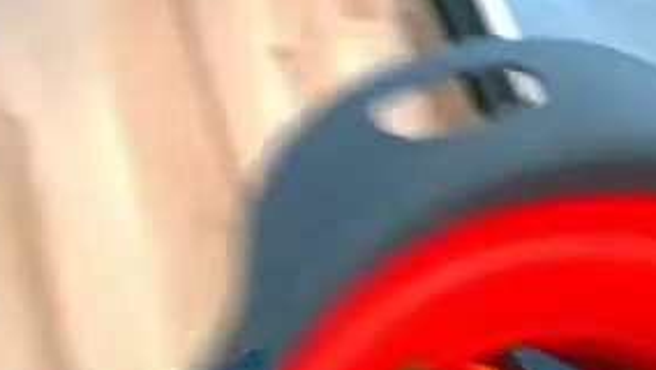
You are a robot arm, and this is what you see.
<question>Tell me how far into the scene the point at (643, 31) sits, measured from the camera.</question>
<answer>159.0 cm, roughly.</answer>
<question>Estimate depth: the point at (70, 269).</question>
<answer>It's roughly 34.3 cm from the lens.</answer>
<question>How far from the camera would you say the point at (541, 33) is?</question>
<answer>Looks like 154.9 cm.</answer>
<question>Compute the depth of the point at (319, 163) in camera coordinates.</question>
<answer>About 14.0 cm from the camera.</answer>
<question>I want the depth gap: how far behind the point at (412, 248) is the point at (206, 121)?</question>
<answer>Roughly 24.3 cm.</answer>
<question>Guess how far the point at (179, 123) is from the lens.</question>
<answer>Maybe 38.5 cm.</answer>
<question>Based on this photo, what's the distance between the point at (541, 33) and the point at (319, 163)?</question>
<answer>Just about 150.2 cm.</answer>
